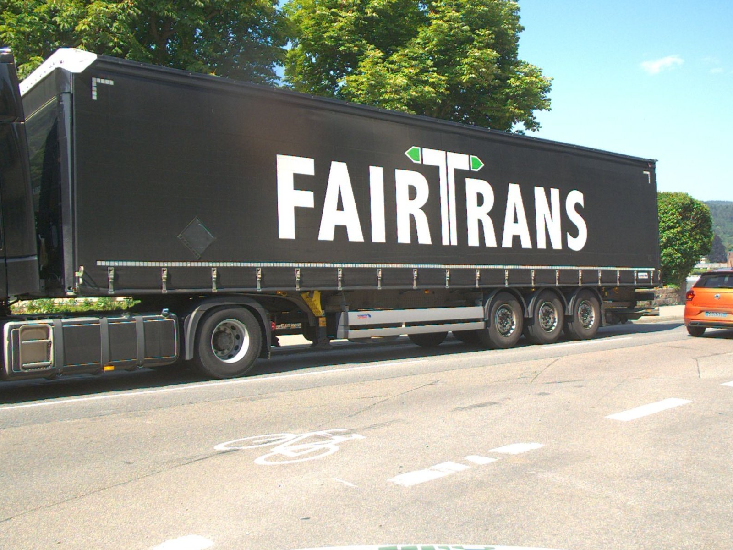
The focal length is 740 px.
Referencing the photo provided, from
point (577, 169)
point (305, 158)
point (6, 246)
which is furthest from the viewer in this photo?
point (577, 169)

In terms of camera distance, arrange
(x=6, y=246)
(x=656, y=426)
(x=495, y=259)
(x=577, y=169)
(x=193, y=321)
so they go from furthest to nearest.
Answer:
(x=577, y=169), (x=495, y=259), (x=193, y=321), (x=6, y=246), (x=656, y=426)

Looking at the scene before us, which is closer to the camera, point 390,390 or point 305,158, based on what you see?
point 390,390

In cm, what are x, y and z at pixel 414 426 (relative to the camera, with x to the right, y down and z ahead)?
(46, 139, 717)

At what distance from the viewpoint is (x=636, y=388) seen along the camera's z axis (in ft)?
29.6

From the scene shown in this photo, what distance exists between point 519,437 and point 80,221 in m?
5.89

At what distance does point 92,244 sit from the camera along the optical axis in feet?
30.8

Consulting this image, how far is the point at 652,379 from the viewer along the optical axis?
9.73 meters

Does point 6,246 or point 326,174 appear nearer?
point 6,246

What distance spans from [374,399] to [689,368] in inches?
200

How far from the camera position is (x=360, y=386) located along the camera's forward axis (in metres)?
9.42

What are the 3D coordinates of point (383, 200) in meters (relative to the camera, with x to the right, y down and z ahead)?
(0.29, -1.17, 12.26)

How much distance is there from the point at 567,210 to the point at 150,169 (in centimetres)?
899

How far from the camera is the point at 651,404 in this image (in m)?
7.97

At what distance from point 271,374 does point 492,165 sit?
5.95 metres

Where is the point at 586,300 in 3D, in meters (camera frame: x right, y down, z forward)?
(4.74, 0.52, 15.74)

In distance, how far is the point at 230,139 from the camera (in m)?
10.5

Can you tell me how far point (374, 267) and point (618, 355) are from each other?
429cm

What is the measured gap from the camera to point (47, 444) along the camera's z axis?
260 inches

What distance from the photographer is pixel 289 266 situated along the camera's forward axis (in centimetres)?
1101

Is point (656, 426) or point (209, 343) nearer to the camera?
point (656, 426)

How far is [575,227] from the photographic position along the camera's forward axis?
15418 millimetres

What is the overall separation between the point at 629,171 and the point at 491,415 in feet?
36.5
